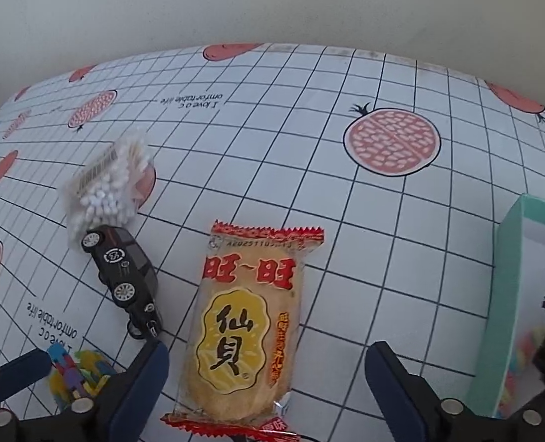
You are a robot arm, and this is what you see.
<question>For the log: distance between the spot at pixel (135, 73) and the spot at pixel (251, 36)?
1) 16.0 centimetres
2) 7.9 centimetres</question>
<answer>1) 16.0 centimetres</answer>
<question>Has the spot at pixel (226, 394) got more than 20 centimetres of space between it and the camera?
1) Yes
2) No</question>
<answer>2) No</answer>
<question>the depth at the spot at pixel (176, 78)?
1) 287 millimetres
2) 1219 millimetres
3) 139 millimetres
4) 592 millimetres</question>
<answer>1) 287 millimetres</answer>
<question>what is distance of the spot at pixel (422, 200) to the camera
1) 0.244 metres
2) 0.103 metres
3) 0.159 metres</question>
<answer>3) 0.159 metres</answer>
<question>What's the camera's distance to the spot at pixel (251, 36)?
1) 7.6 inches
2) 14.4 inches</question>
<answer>2) 14.4 inches</answer>
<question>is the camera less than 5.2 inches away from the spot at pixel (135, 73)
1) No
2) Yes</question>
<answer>1) No</answer>
